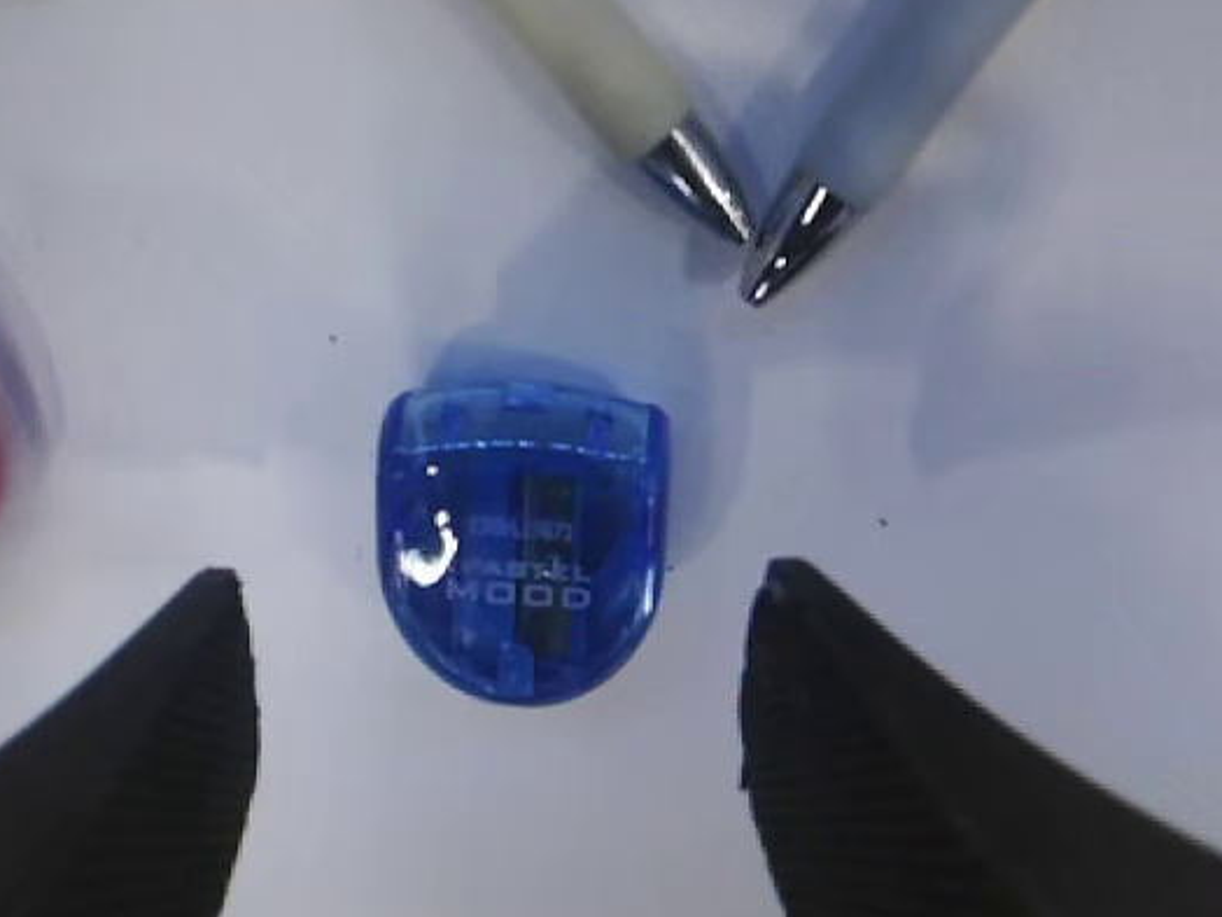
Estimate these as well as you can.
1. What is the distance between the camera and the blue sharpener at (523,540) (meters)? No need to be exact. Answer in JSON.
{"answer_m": 0.14}
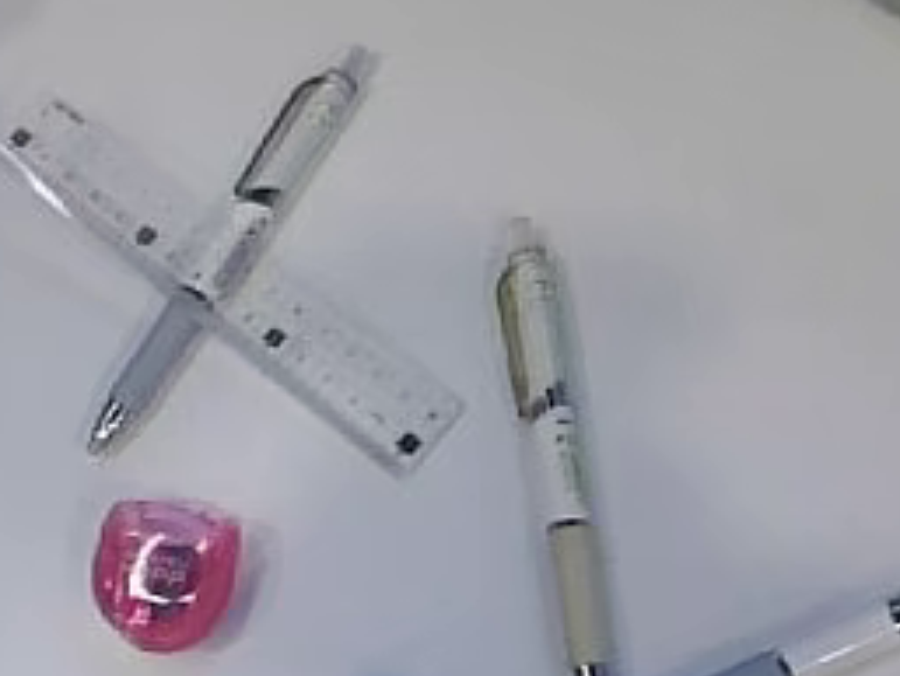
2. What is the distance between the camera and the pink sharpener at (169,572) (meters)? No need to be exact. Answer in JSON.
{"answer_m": 0.46}
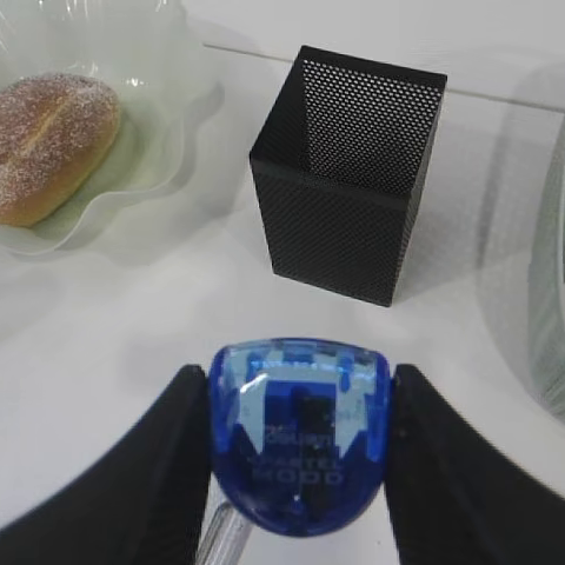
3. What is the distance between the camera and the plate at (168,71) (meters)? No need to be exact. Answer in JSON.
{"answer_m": 0.39}
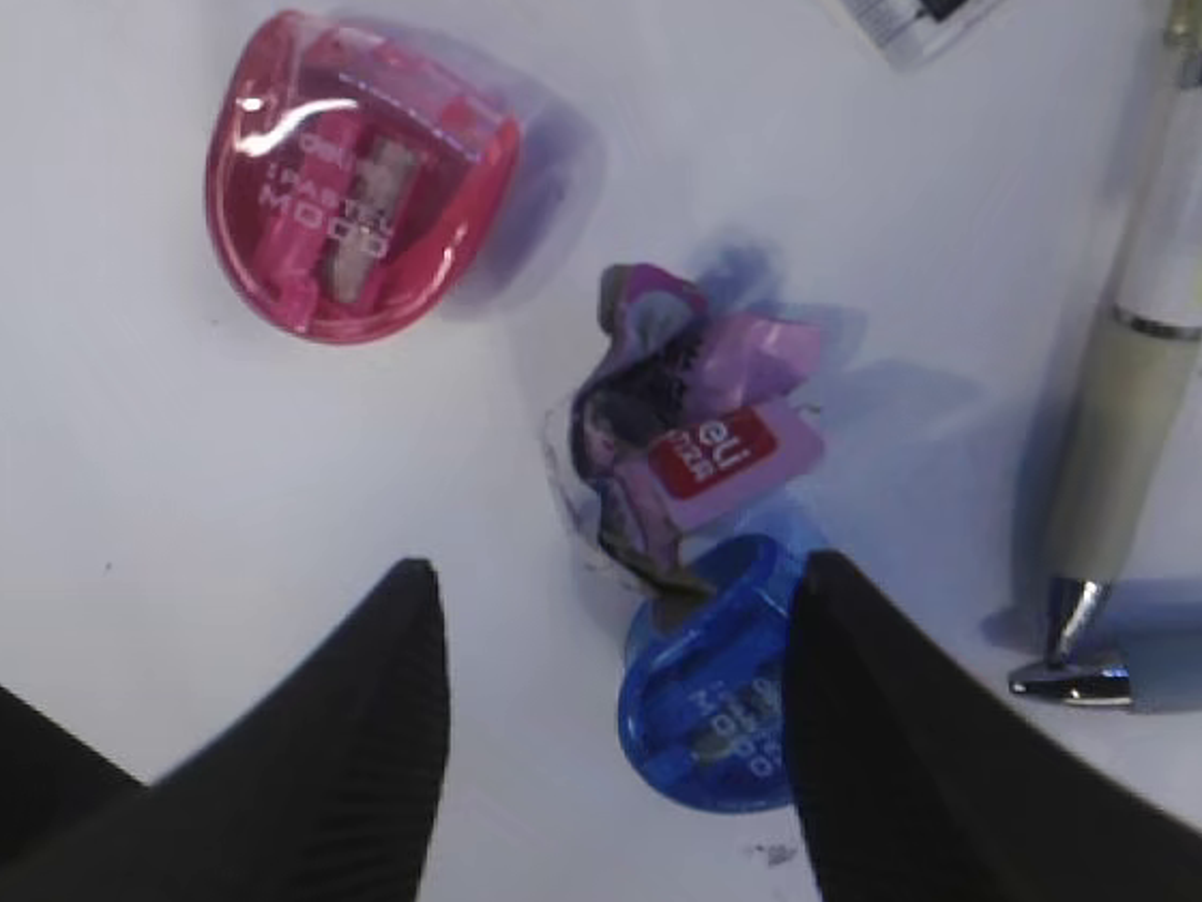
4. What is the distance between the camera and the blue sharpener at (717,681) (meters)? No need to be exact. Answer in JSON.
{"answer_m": 0.16}
